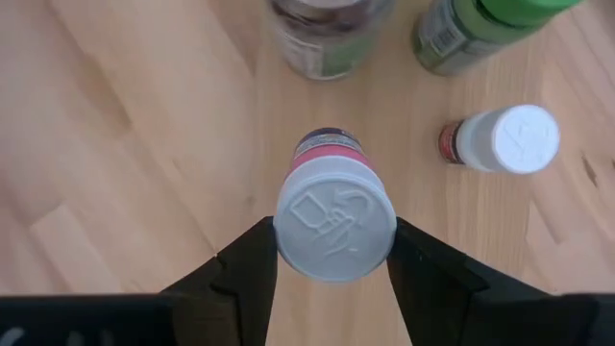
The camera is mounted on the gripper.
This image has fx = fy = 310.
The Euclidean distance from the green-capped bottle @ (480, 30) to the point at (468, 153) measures 63 mm.
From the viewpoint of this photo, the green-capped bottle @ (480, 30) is 144 mm away.
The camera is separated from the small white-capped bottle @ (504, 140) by 147 mm.
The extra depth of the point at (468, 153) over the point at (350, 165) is 77 mm.
